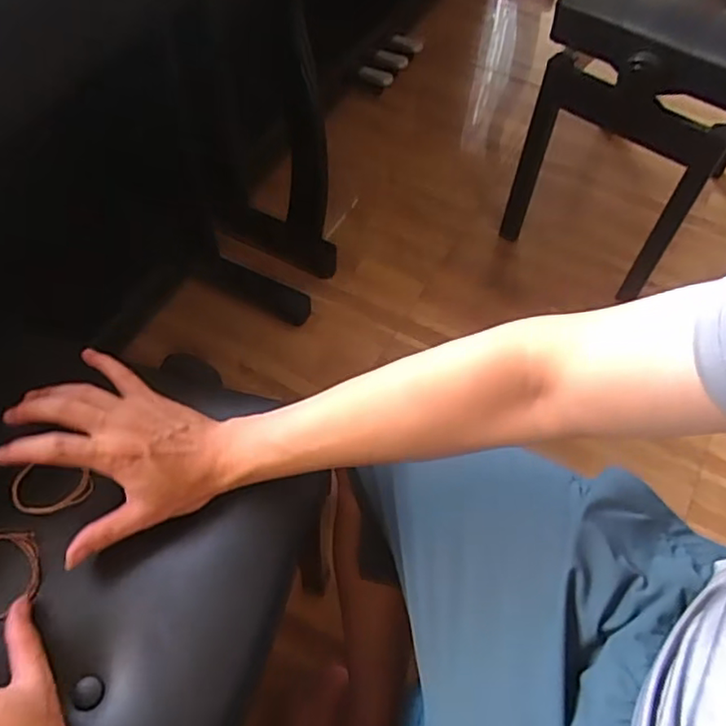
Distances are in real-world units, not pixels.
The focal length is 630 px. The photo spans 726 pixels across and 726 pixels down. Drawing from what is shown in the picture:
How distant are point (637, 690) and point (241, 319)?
41.54 inches

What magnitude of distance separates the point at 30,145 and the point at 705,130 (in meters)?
1.263

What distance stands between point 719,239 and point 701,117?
0.545 metres

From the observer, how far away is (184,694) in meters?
0.429

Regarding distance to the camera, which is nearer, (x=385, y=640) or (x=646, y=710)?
(x=646, y=710)

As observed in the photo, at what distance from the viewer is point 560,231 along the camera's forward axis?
1.560 metres

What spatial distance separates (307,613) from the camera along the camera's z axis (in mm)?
958

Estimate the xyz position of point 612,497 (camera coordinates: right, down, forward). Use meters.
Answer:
(0.207, 0.114, 0.513)

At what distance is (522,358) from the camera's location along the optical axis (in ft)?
1.317

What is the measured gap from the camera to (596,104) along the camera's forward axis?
121.3 cm

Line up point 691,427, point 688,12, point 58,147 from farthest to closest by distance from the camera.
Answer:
point 58,147 > point 688,12 > point 691,427

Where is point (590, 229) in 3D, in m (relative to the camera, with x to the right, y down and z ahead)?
(0.552, -0.317, 1.565)

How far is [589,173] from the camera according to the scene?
177.4 cm

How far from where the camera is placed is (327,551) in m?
1.020

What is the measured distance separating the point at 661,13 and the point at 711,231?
62.4 cm

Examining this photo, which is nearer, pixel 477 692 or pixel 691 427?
pixel 691 427

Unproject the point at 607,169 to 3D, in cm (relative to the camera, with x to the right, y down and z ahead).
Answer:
(63.1, -49.1, 167.7)

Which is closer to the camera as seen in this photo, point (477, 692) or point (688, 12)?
point (477, 692)

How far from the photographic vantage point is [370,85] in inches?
73.24

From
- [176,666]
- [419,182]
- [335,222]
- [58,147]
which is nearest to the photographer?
[176,666]

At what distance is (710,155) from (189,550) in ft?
3.725

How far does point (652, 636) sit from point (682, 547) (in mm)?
106

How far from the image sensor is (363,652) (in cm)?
73.7
